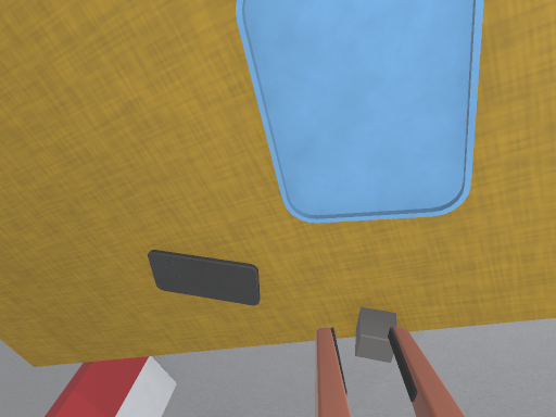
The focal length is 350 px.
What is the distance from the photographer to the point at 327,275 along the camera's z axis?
1.450 feet

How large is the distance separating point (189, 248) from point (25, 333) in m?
0.495

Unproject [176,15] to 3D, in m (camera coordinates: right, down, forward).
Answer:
(-0.088, -0.167, 0.307)

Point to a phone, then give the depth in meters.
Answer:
[205,277], 0.481 meters

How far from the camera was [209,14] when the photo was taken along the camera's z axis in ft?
0.987

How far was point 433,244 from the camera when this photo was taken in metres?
0.383

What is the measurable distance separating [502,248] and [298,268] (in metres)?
0.224

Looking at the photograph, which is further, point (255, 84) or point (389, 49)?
point (255, 84)

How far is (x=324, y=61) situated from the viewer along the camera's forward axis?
11.79 inches

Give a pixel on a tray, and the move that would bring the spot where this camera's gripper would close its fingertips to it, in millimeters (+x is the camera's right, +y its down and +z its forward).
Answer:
(366, 102), offset (47, -138, 180)

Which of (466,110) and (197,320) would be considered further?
(197,320)

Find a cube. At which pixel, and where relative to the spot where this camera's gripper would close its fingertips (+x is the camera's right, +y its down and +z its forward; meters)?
(375, 335), offset (0.086, 0.106, 0.294)

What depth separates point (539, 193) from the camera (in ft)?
1.074

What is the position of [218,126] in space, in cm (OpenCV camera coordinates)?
(-6.0, -8.3, 35.8)

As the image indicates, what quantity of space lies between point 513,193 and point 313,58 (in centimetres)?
22.4

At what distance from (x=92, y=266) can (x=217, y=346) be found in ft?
0.767

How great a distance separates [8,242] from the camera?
0.546 metres

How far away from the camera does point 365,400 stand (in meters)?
1.678

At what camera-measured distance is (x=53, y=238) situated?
1.694ft
